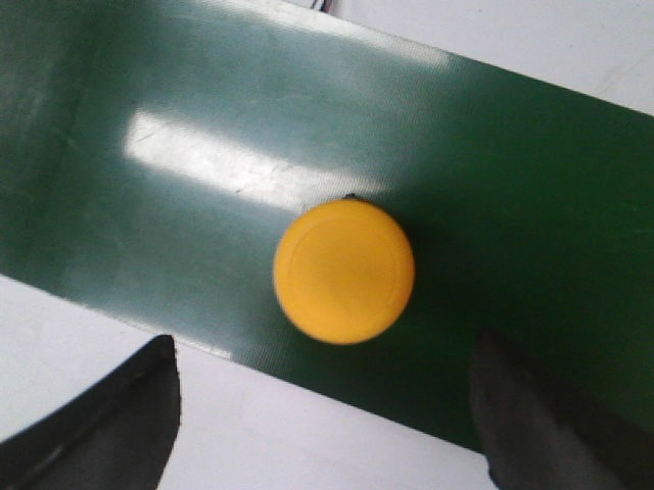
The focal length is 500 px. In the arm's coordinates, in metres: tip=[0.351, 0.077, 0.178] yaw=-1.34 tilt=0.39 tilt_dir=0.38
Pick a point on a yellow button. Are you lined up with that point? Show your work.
Yellow button: pixel (343, 259)
Spot straight below the gripper: (341, 347)
Error right in the image: about 0.001 m
Error up in the image: about 0.025 m
Image right, in the arm's axes = (cos(yaw), sin(yaw)) = (cos(-1.34), sin(-1.34)) = (0.229, -0.973)
Image up, in the arm's axes = (-sin(yaw), cos(yaw)) = (0.973, 0.229)
Move = error right * image right + error up * image up = 0.001 * (0.229, -0.973) + 0.025 * (0.973, 0.229) = (0.025, 0.005) m
New position = tip + move = (0.351, 0.077) + (0.025, 0.005) = (0.376, 0.082) m
Length of the move = sqrt(0.025^2 + 0.005^2) = 0.025 m
Lined up (within 0.02 m)? 0.025 >= 0.02, so no
